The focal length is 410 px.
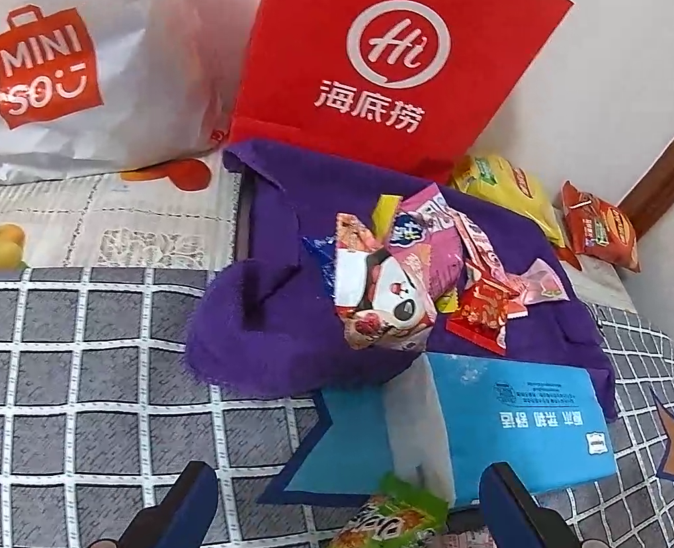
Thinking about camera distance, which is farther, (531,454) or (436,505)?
(531,454)

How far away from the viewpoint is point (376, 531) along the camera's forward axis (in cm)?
15.9

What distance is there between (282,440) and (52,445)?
0.132 meters

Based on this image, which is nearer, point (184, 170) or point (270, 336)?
point (270, 336)

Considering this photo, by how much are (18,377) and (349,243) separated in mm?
204

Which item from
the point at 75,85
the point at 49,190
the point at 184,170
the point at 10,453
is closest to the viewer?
the point at 10,453

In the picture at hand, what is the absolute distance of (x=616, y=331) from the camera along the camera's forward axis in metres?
0.428

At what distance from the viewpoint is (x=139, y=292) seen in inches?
9.29

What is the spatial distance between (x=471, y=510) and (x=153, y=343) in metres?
0.224

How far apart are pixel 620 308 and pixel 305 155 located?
47.0 cm

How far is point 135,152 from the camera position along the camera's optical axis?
1.014ft

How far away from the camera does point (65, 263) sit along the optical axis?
0.787 ft

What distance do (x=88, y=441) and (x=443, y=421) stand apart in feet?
0.614

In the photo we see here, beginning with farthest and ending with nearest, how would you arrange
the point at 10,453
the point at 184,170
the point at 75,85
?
the point at 184,170
the point at 75,85
the point at 10,453

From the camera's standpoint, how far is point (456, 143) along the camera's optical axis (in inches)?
14.85

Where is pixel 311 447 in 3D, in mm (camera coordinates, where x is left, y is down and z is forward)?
(15, 97, 216)

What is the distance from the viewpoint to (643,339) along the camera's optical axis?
0.457 metres

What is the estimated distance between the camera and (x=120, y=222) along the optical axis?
0.278m

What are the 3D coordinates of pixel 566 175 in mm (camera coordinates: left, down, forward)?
(-374, -182, 591)

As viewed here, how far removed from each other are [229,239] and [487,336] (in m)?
0.217

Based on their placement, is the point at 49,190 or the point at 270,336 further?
the point at 49,190

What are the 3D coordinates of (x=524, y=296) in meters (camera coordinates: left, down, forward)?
(-0.173, 0.015, 0.349)

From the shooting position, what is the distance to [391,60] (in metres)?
0.311
